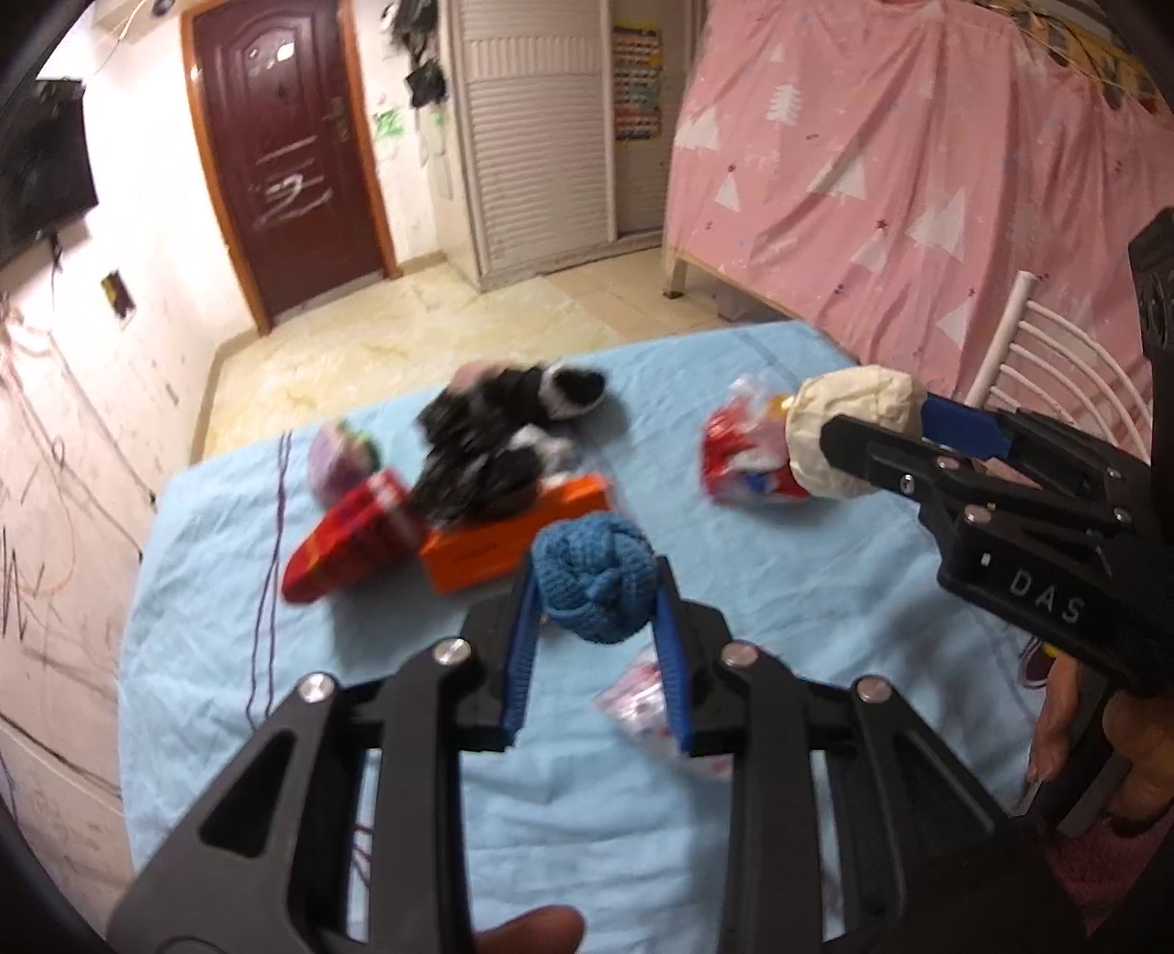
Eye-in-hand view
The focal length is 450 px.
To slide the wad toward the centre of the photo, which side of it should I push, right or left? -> right
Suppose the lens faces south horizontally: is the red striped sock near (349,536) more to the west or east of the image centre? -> east
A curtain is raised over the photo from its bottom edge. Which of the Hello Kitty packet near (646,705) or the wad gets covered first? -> the Hello Kitty packet
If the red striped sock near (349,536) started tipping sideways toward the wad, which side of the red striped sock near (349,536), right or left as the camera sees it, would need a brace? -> right
